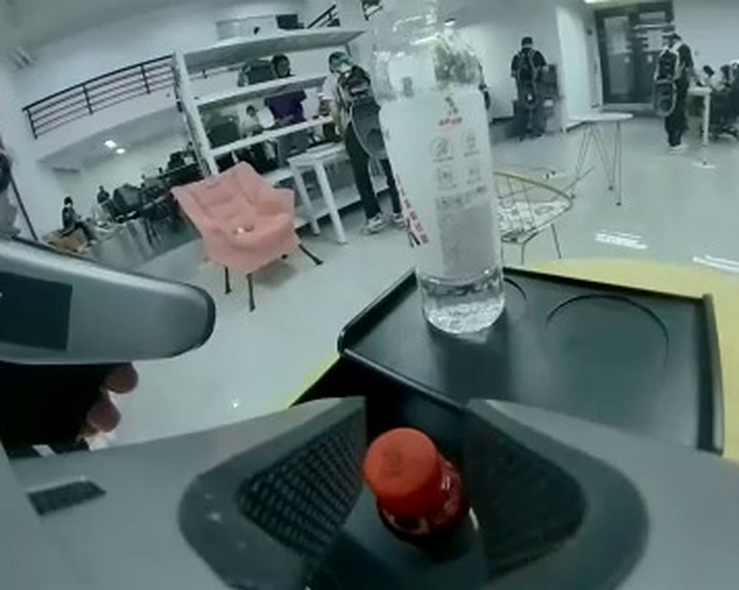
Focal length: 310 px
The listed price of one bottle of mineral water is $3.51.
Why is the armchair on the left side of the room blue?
It is pink, not blue.
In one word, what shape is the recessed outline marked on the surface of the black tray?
Circular
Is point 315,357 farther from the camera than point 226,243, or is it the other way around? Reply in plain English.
Point 226,243.
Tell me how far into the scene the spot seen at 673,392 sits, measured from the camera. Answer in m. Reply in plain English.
I'd estimate 0.12 meters.
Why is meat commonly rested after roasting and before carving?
Resting allows the juices to redistribute, so the meat remains moist when it is carved.
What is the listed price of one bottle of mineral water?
The listed price is $3.51.
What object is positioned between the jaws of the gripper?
A bottle with a red cap.
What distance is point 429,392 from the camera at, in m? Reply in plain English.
I'd estimate 0.19 meters.
